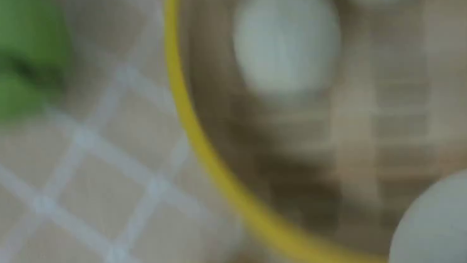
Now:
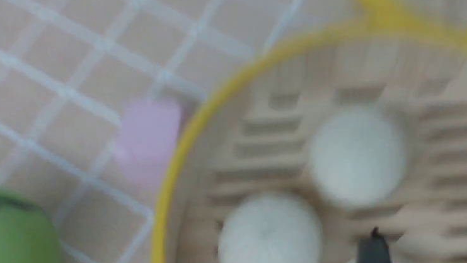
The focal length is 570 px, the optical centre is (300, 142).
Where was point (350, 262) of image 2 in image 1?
[371, 61]
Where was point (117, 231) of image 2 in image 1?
[128, 29]
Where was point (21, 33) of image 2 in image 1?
out of view
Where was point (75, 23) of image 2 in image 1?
out of view
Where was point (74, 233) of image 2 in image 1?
[83, 30]
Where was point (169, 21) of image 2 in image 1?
out of view
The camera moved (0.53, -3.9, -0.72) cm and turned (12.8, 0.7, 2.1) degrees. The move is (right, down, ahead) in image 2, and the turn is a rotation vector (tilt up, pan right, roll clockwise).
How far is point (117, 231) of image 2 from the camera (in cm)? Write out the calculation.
Same point in image 1: (128, 29)
Lens distortion: small
With the camera's turn undone = (128, 29) rotated by (-12.8, -0.7, -2.1) degrees = (122, 164)
Disparity in y = 164 - 231 = -67 px
Pixels from centre = 164 - 142 = 22 px
Depth = (focal length * move down - pixels from centre * move ahead) / disparity = (570 * (-3.9) - 22 * (-0.72)) / (-67) = (-2223 - (-15.84)) / (-67) = -2207.16 / (-67) = 32.9 cm
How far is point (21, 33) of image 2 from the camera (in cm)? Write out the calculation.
Same point in image 1: out of view, so can't triangulate
Depth by eye ≈ 39.6 cm
